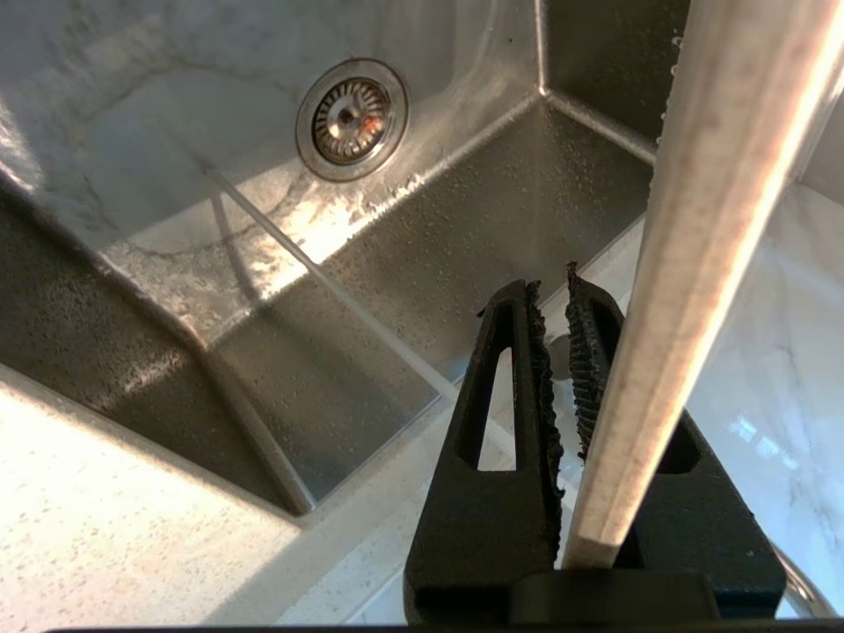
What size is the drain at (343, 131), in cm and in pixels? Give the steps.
True size ≈ 11.4 cm
Edge pixels: (314, 171), (390, 69)
Apparent size = sqrt((390 - 314)^2 + (171 - 69)^2) = 127 px
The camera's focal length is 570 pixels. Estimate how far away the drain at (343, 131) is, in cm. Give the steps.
Depth = focal length * true size / apparent size = 570 * 11.4 / 127 = 51.2 cm
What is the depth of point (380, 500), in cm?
50.2
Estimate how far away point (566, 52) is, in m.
0.601
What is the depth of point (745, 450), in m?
0.544
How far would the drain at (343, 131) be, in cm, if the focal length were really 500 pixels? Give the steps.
Depth = focal length * true size / apparent size = 500 * 11.4 / 127 = 44.9 cm
